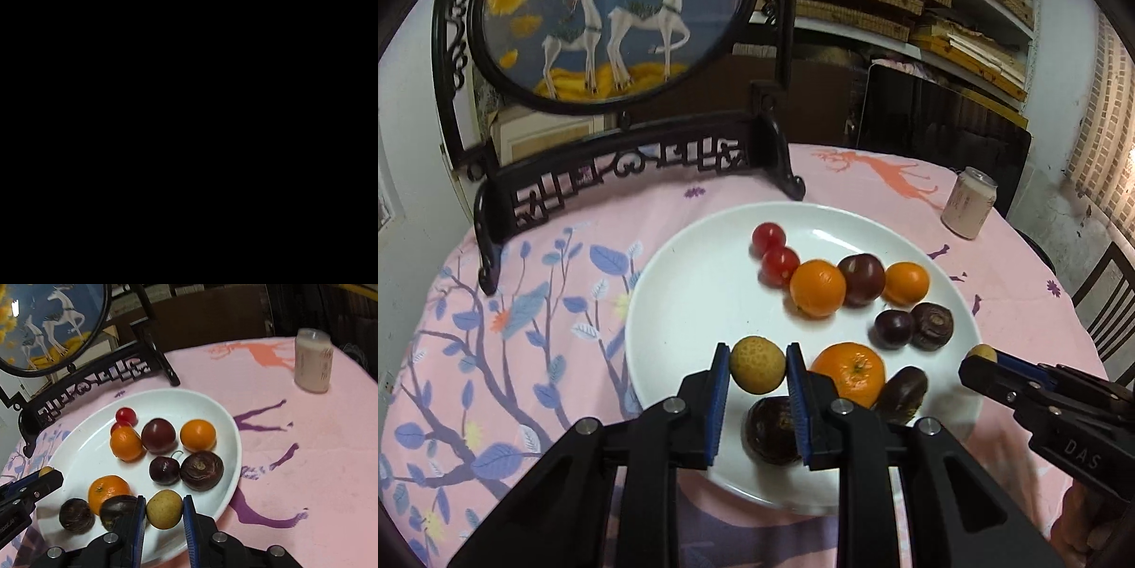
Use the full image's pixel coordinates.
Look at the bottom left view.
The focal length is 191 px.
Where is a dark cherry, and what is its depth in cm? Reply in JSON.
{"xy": [164, 470], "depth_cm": 17.8}
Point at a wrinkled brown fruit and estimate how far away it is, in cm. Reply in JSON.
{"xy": [202, 470], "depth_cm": 16.7}
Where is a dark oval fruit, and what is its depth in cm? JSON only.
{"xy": [116, 508], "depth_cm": 14.5}
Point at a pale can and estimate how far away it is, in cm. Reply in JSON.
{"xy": [312, 361], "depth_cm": 18.3}
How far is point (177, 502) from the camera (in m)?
0.11
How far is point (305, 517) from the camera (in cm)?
12.8
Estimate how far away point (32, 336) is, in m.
0.26
